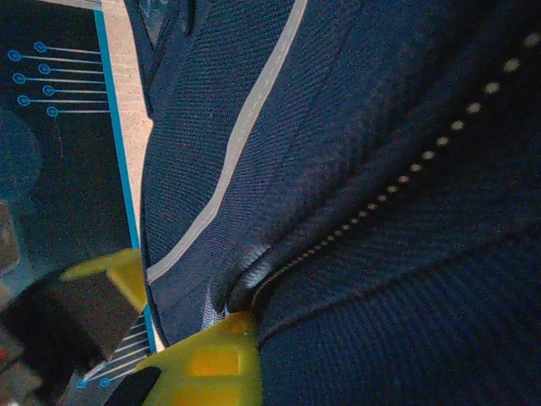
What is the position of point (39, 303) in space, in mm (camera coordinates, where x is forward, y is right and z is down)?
(195, -139, 58)

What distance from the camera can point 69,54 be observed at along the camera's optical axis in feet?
1.981

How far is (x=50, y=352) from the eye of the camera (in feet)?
0.632

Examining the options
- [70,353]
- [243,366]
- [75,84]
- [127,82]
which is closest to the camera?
[243,366]

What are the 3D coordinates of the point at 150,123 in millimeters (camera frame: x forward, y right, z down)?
(466, -172, -116)

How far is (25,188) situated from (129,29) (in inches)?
13.25

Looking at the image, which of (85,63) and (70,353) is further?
(85,63)

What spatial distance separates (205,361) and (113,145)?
0.681 metres

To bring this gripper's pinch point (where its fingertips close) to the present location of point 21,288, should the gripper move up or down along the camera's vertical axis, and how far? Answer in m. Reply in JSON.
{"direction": "down", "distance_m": 0.110}

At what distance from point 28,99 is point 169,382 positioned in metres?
0.689

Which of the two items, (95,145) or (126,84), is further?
(95,145)

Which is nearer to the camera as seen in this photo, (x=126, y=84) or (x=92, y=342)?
(x=92, y=342)

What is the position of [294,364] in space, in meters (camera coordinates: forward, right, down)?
(0.062, 0.004, 0.030)

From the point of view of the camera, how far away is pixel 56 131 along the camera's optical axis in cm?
59.8

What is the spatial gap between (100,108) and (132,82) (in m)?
0.191

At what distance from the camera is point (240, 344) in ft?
0.235

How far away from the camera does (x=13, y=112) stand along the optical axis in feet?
1.835

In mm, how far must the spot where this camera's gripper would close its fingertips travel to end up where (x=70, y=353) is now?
176

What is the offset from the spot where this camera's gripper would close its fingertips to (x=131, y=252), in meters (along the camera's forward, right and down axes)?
(0.147, -0.103, -0.001)

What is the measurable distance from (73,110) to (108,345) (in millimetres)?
555

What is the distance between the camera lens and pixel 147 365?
64 mm

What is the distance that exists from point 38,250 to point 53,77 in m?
0.314

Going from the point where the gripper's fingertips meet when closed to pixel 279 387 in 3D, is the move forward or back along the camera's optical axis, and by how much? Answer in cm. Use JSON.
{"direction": "back", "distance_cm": 3.6}

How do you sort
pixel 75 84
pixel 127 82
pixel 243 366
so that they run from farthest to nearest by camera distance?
pixel 75 84, pixel 127 82, pixel 243 366

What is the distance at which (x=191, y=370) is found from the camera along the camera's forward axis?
0.063 meters

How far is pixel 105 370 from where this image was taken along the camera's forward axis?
0.668m

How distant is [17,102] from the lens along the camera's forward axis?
1.843ft
